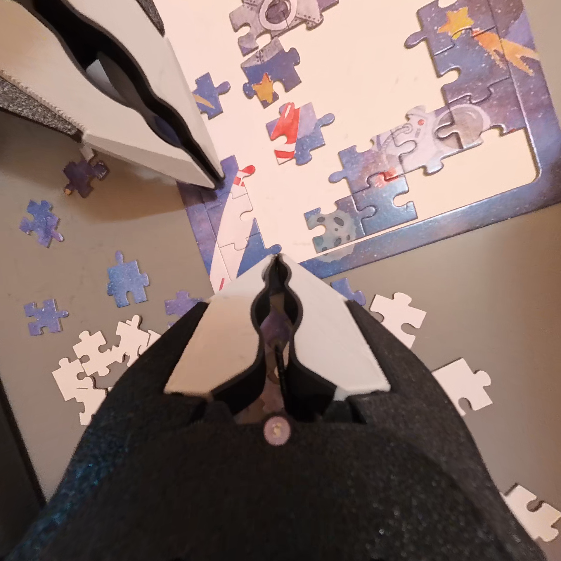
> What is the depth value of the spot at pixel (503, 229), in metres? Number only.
0.133
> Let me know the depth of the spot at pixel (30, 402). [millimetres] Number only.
206
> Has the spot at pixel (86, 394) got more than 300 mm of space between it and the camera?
No.
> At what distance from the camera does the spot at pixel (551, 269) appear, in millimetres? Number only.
130
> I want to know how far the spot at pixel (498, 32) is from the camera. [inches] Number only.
4.9
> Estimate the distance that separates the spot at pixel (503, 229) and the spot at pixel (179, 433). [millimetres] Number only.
180
